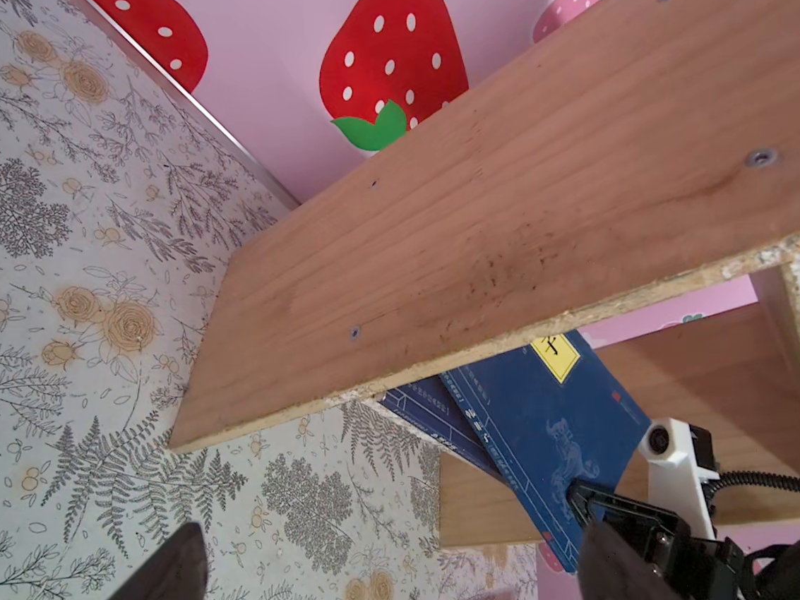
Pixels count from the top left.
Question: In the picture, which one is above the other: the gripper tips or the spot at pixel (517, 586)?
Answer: In the picture, the gripper tips are above the spot at pixel (517, 586).

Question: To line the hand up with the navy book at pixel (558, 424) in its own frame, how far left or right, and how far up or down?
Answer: The gripper should go 0.115 m right and 0.158 m down.

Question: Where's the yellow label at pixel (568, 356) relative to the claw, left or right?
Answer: Should be right.

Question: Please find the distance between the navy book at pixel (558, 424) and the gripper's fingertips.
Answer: 0.277 m, roughly.

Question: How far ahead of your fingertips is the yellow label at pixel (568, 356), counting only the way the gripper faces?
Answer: Around 0.227 m forward.

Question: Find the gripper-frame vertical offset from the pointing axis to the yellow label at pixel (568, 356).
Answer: It's 0.125 m down in the gripper's frame.

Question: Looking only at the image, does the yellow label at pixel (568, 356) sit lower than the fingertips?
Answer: No.

